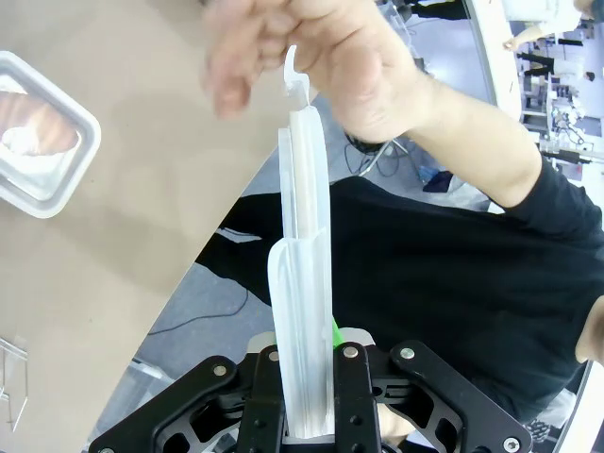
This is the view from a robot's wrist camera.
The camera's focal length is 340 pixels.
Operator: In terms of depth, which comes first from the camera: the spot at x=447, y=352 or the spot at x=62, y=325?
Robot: The spot at x=62, y=325 is closer to the camera.
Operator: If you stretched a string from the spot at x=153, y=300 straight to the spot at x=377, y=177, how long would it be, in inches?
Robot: Looks like 82.1 in.
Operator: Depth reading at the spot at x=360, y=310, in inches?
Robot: Estimated at 22.0 in.
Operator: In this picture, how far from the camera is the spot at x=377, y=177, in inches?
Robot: That's 93.2 in.
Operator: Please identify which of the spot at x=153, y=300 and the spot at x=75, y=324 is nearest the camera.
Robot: I'd say the spot at x=75, y=324.
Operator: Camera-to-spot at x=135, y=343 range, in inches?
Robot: Its depth is about 18.8 in.
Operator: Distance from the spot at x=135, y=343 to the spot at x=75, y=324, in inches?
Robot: It's about 4.1 in.
